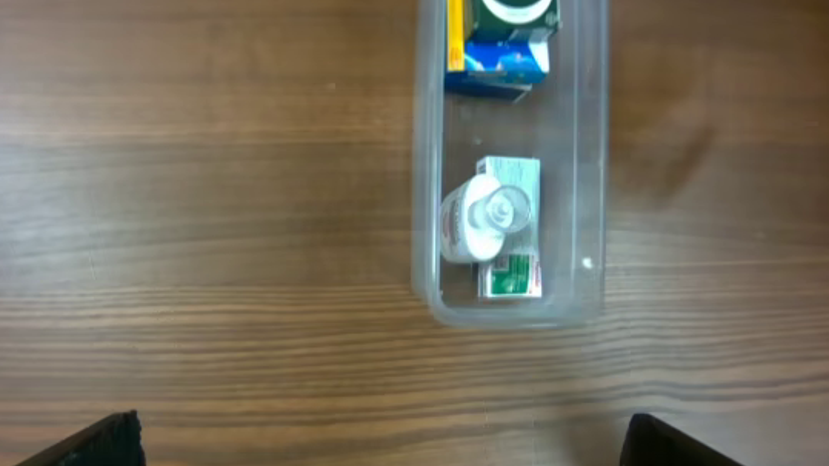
Fingertips to the bottle, what's the distance? Roughly is fine.
=> 245 mm
